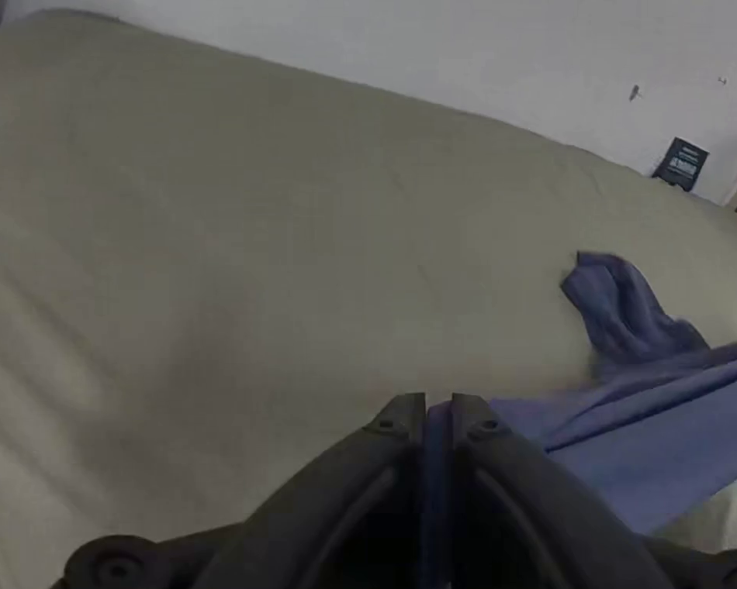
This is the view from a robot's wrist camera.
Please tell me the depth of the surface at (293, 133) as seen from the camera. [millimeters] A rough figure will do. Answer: The camera is 570 millimeters from the surface at (293, 133).
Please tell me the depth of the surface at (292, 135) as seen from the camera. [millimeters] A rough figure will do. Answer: The camera is 565 millimeters from the surface at (292, 135).
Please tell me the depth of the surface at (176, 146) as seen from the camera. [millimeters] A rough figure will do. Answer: The camera is 466 millimeters from the surface at (176, 146).
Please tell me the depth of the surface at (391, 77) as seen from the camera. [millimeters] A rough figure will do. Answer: The camera is 861 millimeters from the surface at (391, 77).
